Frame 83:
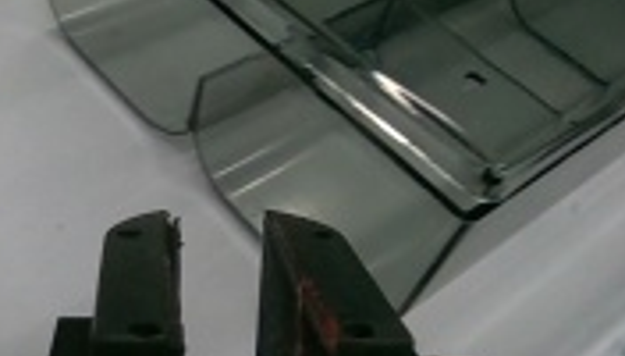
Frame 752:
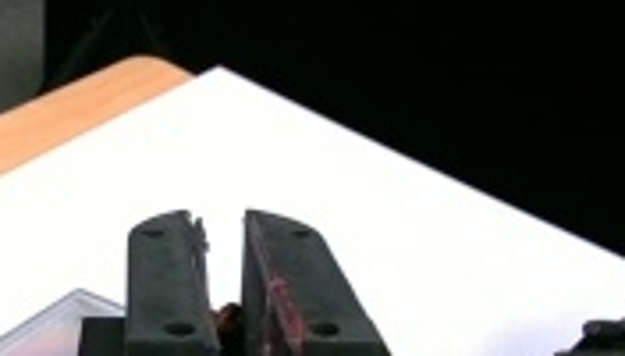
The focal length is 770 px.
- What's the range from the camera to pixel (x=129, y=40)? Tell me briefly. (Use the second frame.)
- Roughly 129.5cm from the viewpoint.
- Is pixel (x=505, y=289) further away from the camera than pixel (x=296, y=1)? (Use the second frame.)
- no
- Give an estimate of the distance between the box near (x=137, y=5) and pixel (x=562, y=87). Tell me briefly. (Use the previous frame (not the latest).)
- Just about 12.6cm.
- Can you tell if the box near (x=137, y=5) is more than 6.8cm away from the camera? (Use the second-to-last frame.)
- yes
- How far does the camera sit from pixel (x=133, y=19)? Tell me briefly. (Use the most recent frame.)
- The camera is 127.5cm from pixel (x=133, y=19).
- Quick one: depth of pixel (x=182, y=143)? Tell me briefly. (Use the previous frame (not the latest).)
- That's 18.3cm.
